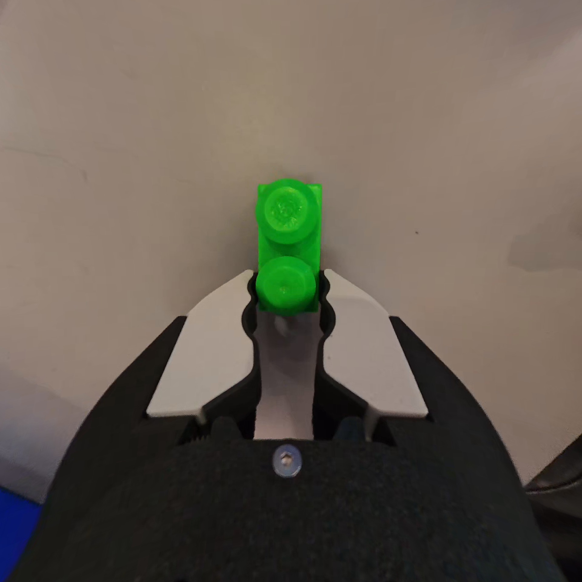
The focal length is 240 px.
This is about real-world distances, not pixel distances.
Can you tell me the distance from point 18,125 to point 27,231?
0.179 feet

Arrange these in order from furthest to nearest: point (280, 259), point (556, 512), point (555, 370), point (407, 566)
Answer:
point (556, 512) > point (555, 370) > point (280, 259) > point (407, 566)

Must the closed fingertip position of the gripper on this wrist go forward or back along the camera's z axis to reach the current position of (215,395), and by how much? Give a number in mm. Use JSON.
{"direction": "back", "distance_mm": 78}

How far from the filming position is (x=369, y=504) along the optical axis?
4.3 cm

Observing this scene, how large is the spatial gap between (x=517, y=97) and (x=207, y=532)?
21.2 cm

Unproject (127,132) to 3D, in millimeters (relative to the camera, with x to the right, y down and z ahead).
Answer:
(-86, -84, 129)

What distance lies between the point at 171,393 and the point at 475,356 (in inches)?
6.97

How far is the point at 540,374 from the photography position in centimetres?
16.0

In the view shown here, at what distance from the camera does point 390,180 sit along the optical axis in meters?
0.135

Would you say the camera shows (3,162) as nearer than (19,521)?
Yes

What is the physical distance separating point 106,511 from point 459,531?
60 mm

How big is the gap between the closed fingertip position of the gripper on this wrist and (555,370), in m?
0.184

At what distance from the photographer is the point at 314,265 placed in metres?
0.121

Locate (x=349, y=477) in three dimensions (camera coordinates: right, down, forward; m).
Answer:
(0.011, 0.036, 0.047)

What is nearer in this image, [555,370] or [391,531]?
[391,531]

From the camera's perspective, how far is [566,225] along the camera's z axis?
5.54 inches

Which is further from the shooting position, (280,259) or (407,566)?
(280,259)

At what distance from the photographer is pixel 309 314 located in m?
0.150

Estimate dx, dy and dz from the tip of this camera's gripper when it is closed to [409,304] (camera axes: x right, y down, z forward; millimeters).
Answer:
(74, 18, 7)

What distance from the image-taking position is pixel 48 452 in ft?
0.553

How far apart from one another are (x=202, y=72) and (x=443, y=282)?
0.174 m

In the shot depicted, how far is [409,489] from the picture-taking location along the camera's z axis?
0.148 ft

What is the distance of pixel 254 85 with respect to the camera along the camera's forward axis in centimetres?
12.5

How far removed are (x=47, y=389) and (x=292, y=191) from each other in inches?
7.86

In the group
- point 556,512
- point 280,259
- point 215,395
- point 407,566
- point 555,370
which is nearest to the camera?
point 407,566

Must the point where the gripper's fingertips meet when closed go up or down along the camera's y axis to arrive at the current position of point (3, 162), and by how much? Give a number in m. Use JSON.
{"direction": "up", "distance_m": 0.059}

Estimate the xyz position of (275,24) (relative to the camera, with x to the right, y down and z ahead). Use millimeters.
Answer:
(-7, -131, 120)
